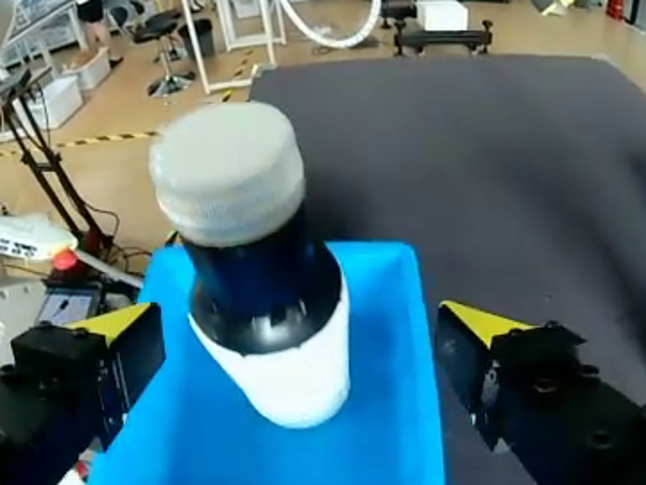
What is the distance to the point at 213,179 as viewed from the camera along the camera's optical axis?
0.082 metres

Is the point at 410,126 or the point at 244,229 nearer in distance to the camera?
the point at 244,229

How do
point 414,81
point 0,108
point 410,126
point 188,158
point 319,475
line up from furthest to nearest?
point 0,108 → point 414,81 → point 410,126 → point 319,475 → point 188,158

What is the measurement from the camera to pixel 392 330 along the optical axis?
24.0cm

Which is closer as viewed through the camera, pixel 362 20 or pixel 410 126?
pixel 410 126

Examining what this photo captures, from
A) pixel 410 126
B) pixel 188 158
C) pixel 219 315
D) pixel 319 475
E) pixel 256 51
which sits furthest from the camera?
pixel 256 51

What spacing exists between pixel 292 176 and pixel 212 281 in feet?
0.134

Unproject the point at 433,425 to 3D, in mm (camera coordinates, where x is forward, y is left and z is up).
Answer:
(156, -50, -86)

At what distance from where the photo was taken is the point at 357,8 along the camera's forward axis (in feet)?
9.717

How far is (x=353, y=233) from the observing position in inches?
13.03

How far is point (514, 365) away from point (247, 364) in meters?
0.092

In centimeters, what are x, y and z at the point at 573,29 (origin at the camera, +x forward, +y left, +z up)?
(243.2, -228.3, 177.8)

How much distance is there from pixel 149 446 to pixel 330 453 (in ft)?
0.362

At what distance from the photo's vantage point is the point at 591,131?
0.389m

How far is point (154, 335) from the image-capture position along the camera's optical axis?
0.105 metres

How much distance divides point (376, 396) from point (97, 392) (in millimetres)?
196

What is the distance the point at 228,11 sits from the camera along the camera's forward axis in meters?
2.305

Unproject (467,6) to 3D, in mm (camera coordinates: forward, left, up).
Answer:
(2873, -1405, 2168)

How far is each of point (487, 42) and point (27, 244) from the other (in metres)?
2.586

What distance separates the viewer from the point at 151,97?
2.164 m

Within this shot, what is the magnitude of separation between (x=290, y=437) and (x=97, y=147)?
2.168 m

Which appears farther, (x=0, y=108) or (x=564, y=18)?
(x=564, y=18)

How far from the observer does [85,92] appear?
2384mm
